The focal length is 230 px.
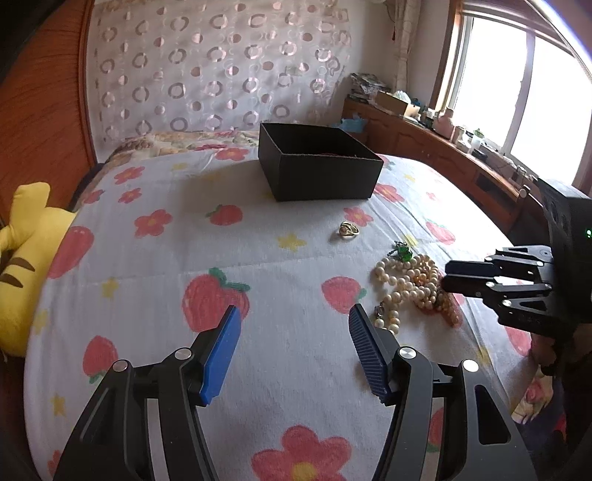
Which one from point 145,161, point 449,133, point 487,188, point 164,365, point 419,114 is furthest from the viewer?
point 419,114

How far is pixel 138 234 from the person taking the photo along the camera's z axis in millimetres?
183

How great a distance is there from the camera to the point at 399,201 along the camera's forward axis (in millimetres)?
292

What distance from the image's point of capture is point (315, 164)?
0.22 m

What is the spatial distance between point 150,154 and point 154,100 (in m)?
1.04

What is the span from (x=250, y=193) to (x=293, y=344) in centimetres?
17.7

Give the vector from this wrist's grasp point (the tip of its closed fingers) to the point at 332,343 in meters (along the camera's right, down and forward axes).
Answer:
(0.024, 0.025, 0.009)

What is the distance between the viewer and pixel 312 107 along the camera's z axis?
183.8cm

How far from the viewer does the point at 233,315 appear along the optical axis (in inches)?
4.24

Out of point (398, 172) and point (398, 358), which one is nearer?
point (398, 358)

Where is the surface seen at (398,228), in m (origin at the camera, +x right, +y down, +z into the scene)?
(0.120, -0.028, 0.245)

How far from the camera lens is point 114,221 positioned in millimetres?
191

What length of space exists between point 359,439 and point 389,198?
0.28 m

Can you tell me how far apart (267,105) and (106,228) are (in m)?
2.02

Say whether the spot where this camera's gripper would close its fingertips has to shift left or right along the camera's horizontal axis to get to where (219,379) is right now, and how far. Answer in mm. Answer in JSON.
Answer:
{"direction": "left", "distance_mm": 30}

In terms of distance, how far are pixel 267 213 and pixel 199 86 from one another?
192.2 cm

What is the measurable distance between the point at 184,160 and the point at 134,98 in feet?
6.07

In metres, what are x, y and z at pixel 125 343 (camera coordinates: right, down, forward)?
(-0.115, 0.062, 0.112)

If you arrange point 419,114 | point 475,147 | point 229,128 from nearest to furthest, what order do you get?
point 475,147, point 419,114, point 229,128

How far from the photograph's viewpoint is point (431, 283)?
0.541ft

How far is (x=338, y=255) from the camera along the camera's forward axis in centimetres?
19.8

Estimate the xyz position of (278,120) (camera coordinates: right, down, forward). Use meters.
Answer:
(-0.160, -1.220, 1.869)

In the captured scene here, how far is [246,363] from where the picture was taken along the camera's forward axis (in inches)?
4.84

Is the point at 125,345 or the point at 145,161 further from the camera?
the point at 145,161

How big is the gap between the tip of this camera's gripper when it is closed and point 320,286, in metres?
0.05

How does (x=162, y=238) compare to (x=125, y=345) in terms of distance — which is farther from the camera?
(x=162, y=238)

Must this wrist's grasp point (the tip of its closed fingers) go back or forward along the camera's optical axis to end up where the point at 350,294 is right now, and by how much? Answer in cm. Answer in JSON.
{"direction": "forward", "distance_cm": 4.0}
